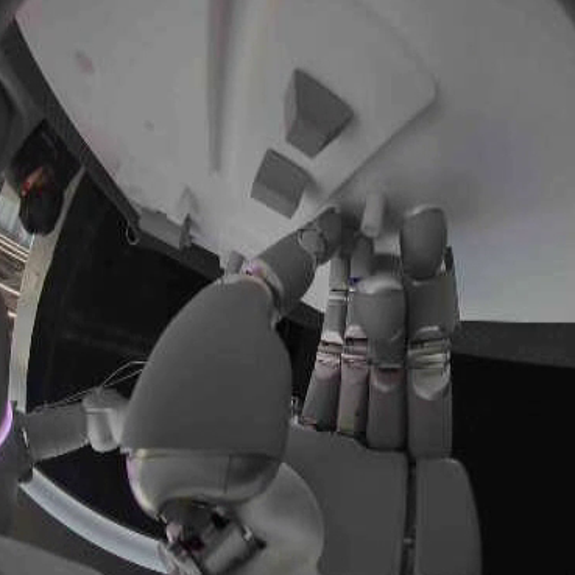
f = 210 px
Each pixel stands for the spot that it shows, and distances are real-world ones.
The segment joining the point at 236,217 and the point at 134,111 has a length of 0.11 metres.
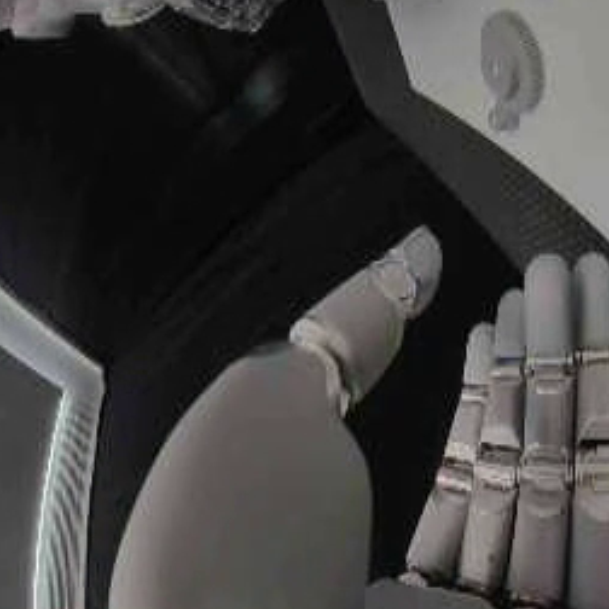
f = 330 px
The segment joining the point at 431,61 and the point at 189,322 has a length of 1.54 metres.
